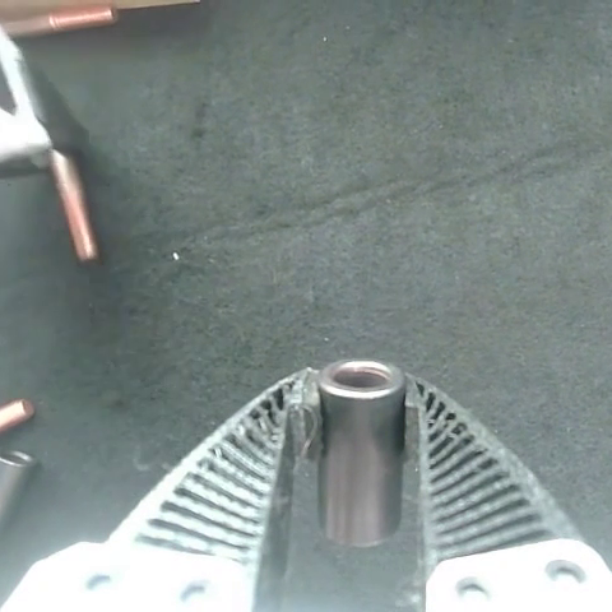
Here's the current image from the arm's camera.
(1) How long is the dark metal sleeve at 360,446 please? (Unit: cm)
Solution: 4.1 cm end to end.
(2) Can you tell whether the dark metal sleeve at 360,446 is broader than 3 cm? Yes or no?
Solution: no
